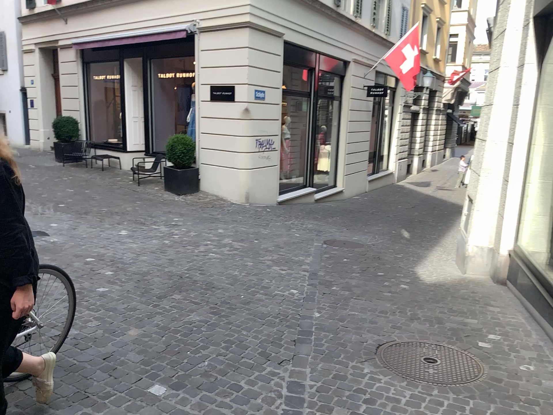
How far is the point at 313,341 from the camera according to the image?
141 inches

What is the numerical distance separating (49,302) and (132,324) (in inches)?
32.9

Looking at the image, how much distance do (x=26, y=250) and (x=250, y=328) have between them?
219cm

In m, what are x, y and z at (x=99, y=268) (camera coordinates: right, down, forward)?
(-1.83, 0.64, 4.88)

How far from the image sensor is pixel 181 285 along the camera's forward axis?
4.62 metres

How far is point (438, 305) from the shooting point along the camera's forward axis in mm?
4562

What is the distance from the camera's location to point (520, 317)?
4.23m

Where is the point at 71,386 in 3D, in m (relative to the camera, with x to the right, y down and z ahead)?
(-1.15, 1.02, 2.62)

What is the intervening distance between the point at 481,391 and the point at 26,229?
2.74 meters

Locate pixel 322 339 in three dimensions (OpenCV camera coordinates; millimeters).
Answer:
(393, 1036, 3621)

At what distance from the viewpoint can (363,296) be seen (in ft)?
15.6

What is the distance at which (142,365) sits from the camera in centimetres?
294

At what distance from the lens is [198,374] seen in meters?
2.90

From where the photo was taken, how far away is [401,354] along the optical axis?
3396mm

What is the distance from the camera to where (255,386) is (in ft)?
9.20

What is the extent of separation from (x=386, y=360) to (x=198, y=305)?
1719 millimetres
